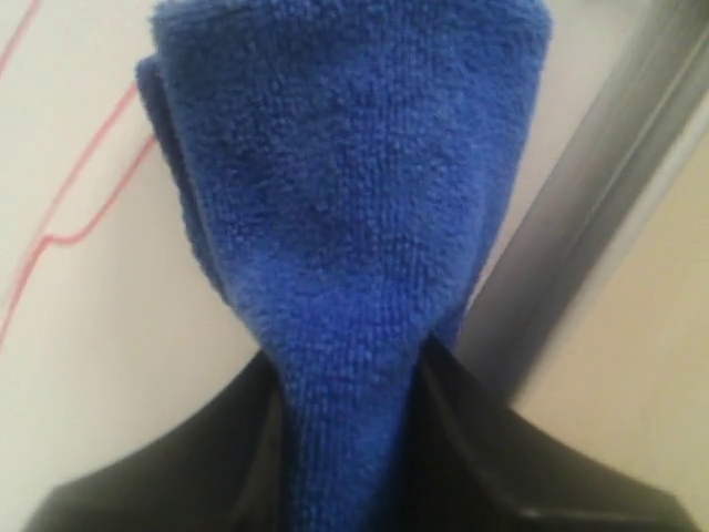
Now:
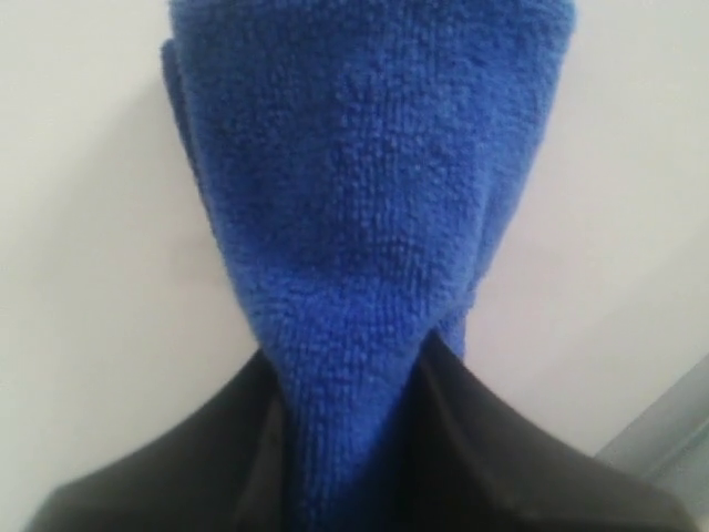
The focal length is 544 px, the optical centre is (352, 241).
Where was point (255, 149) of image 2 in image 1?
moved
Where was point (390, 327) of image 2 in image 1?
moved
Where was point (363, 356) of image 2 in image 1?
moved
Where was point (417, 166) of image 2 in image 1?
moved
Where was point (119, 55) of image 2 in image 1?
out of view
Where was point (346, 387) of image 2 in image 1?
moved
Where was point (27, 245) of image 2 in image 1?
out of view
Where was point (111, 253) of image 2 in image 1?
out of view
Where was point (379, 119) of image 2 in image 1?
moved
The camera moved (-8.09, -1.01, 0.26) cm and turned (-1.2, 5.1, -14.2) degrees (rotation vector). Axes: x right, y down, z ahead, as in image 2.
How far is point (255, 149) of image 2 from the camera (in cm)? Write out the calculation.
Same point in image 1: it moved, so can't triangulate
Depth by eye ≈ 8.9 cm
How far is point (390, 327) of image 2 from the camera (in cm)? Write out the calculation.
Same point in image 1: it moved, so can't triangulate
Depth by eye ≈ 8.9 cm
